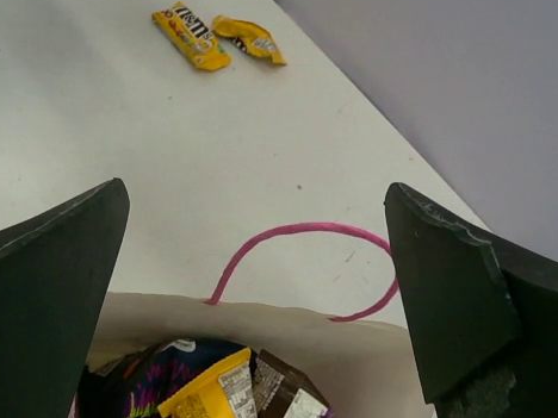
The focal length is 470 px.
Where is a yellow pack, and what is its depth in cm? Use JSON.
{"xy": [184, 27], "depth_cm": 68.7}
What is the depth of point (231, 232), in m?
0.56
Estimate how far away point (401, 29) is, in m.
0.68
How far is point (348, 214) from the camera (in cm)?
63.3
